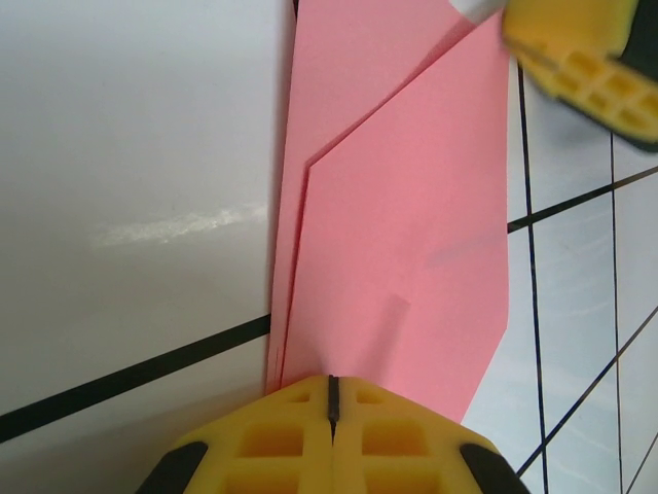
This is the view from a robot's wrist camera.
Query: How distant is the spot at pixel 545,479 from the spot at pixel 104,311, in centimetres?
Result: approx. 20.0 centimetres
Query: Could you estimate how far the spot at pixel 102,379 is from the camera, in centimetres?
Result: approx. 6.7 centimetres
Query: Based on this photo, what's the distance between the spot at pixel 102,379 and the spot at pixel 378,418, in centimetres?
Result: approx. 4.8 centimetres
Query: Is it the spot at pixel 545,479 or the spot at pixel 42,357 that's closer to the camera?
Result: the spot at pixel 42,357
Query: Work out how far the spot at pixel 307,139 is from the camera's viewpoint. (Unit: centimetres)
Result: approx. 9.1 centimetres
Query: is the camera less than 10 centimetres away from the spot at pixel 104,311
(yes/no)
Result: yes
